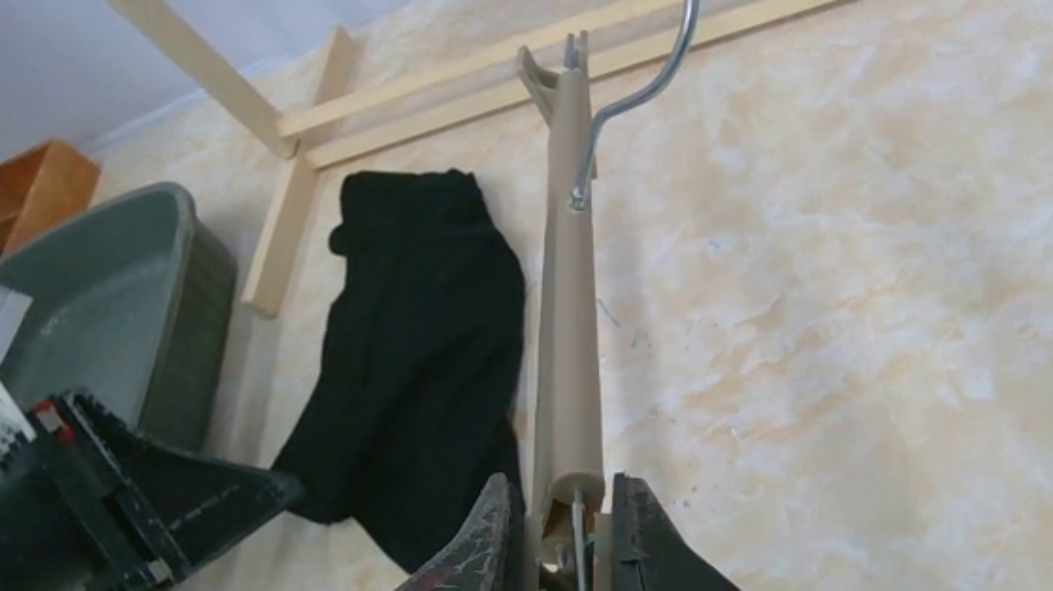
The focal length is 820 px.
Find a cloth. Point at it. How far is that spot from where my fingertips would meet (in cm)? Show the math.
Where the fingertips would meet: at (581, 494), depth ≈ 14.9 cm
Cloth: at (400, 441), depth ≈ 43.1 cm
Forward = object depth - fingertip depth = 43.1 - 14.9 = 28.2 cm
Right of the fingertips ≈ -10.3 cm
Down from the fingertips ≈ 1.1 cm
Straight-line distance = √(forward² + right² + down²) = √(28.2² + (-10.3)² + 1.1²) = 30.0 cm
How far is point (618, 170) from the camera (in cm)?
48.3
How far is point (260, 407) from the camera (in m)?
0.52
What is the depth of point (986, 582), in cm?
30.2
